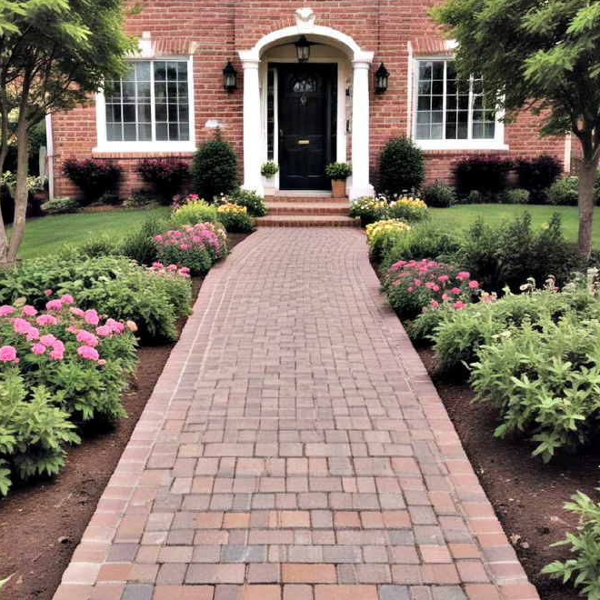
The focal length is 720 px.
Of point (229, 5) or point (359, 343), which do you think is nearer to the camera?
point (359, 343)

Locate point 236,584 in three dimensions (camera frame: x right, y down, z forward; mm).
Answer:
(-265, 1191, 2999)

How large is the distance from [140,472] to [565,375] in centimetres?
245

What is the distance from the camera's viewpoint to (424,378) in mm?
5568

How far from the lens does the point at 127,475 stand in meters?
3.97

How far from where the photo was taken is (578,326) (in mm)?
4948

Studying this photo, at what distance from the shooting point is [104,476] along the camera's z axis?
4015mm

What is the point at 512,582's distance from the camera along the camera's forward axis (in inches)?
119

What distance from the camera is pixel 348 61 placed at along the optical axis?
16013 mm

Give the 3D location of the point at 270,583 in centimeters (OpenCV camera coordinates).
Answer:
(-12, 119, 301)

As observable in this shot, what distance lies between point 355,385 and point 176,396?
1327 mm

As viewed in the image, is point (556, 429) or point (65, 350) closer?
point (556, 429)

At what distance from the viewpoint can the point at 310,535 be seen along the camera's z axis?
3362mm

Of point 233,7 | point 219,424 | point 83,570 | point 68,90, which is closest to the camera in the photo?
point 83,570

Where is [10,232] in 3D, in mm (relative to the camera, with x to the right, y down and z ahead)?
(-5849, -1368, 14445)

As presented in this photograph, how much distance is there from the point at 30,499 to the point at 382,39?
13.8 meters

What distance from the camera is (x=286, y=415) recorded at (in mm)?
4809

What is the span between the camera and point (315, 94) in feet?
53.7

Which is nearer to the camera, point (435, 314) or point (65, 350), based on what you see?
point (65, 350)

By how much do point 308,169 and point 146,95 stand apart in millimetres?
3958

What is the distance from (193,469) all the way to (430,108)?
13.7m

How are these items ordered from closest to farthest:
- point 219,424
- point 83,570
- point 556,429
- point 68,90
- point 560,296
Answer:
1. point 83,570
2. point 556,429
3. point 219,424
4. point 560,296
5. point 68,90

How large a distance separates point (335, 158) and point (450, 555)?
14.0 m
